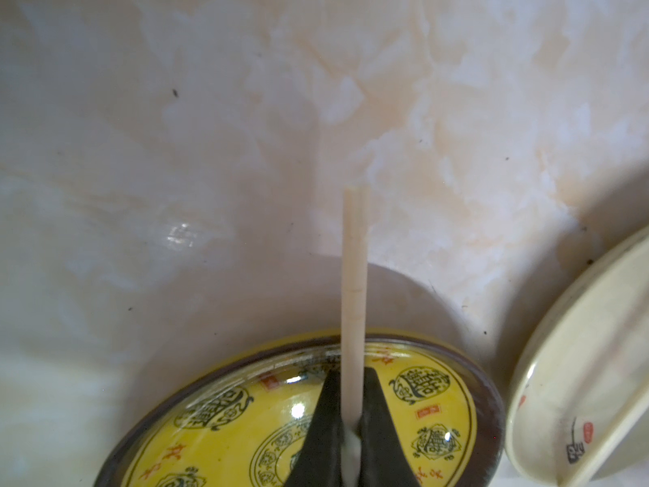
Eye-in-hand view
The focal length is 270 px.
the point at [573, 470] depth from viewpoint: 13 centimeters
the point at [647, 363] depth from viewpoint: 13 centimeters
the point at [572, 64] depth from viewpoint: 7 centimeters
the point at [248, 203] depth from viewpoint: 8 centimeters
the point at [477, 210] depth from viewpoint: 9 centimeters
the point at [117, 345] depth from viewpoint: 9 centimeters
